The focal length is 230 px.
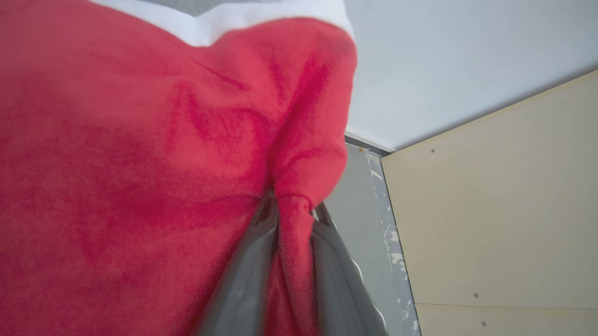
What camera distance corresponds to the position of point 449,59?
0.50 meters

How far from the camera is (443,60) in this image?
50.0 centimetres

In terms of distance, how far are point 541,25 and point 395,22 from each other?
303mm

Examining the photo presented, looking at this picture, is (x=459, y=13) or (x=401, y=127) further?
(x=401, y=127)

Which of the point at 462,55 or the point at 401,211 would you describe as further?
the point at 401,211

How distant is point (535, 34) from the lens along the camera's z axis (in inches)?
17.23

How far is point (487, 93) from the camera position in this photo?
0.60 metres

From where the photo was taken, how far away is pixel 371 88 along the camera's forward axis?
1.873 ft

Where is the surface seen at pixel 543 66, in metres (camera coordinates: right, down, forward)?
(0.556, -0.269, 0.492)

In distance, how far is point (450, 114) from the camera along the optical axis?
69.1 centimetres

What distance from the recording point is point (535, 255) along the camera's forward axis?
1.510 feet

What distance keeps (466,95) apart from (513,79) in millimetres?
106

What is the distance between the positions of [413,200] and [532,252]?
43.6cm

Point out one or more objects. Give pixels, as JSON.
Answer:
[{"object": "red garment", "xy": [140, 163]}]

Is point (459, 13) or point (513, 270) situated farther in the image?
point (513, 270)

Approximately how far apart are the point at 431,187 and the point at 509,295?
0.43 meters

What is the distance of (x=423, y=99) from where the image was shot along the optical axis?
2.036 ft

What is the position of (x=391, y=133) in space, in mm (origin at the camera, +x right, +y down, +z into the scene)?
(311, -176, 779)
